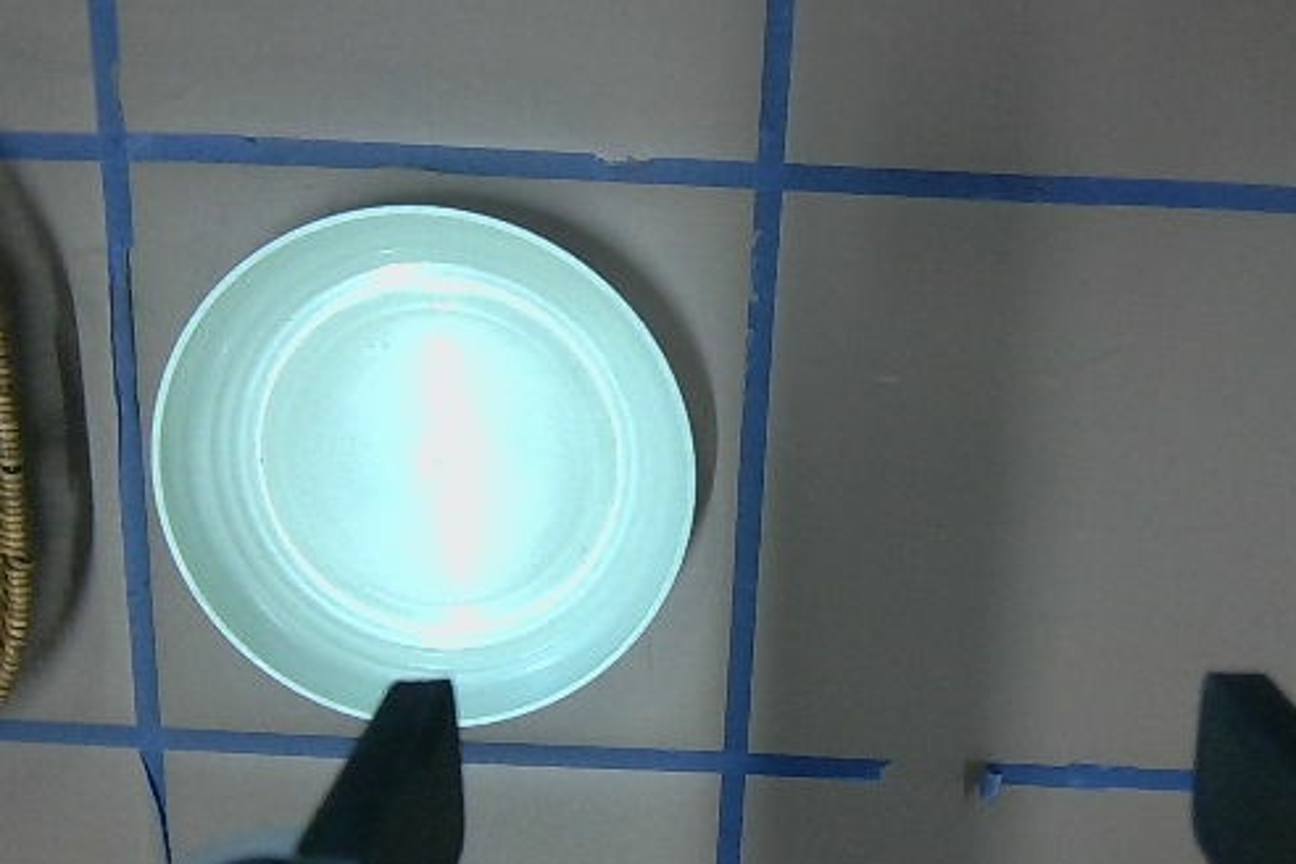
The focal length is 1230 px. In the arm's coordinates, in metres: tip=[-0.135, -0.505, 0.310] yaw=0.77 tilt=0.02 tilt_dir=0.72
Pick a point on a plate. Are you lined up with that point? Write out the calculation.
Plate: pixel (428, 441)
Where the gripper would land: (769, 345)
Offset right in the image ~ -0.130 m
Offset up in the image ~ -0.033 m
Image right, in the arm's axes = (cos(yaw), sin(yaw)) = (cos(0.77), sin(0.77)) = (0.718, 0.696)
Image up, in the arm's axes = (-sin(yaw), cos(yaw)) = (-0.696, 0.718)
Move = offset right * image right + offset up * image up = -0.130 * (0.718, 0.696) + (-0.033) * (-0.696, 0.718) = (-0.070, -0.114) m
Target = tip + move = (-0.135, -0.505) + (-0.070, -0.114) = (-0.205, -0.619) m
Distance to move = sqrt((-0.070)**2 + (-0.114)**2) = 0.134 m
Lined up (within 0.02 m)? 0.134 >= 0.02, so no
